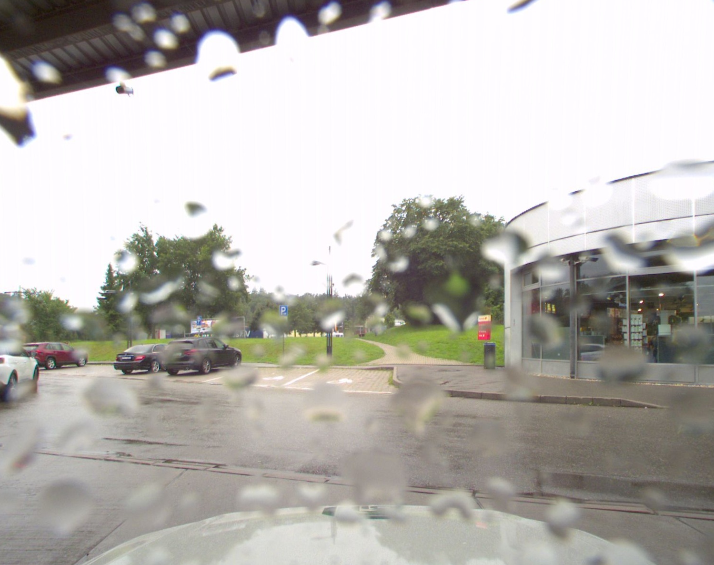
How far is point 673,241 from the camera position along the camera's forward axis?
12231mm

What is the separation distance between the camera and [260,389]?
535 inches

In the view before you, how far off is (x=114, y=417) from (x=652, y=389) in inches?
462

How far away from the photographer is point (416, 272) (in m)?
45.9

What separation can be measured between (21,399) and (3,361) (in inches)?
39.5

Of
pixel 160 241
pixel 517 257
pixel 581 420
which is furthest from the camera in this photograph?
pixel 160 241

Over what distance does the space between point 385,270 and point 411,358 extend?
80.4 feet

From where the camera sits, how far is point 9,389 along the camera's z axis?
11.2 m

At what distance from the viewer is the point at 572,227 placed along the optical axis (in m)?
13.8

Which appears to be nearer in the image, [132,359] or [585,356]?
[585,356]

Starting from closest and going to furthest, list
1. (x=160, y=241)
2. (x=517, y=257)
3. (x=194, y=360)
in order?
(x=517, y=257), (x=194, y=360), (x=160, y=241)

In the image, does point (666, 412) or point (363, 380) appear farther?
point (363, 380)

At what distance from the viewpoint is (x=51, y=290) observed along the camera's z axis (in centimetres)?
7838

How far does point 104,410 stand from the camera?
9537 mm

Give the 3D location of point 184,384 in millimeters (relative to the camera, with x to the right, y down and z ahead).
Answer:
(-6027, 3521, 15796)

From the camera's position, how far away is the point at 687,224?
11715 millimetres

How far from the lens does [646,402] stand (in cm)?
916

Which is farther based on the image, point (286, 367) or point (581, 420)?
point (286, 367)

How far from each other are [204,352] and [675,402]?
663 inches

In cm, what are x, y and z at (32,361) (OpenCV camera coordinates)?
(-971, 235, 1358)

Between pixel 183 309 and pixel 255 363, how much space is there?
39.1 metres

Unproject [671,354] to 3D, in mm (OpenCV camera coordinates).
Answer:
(8366, 1918, 12221)

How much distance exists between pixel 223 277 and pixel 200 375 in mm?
35150
